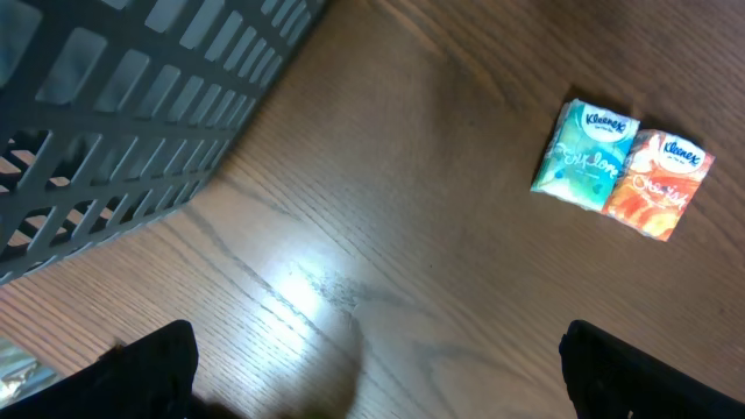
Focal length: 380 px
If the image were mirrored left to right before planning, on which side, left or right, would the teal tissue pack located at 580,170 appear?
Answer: Left.
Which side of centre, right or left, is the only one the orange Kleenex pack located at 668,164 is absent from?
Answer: Left.
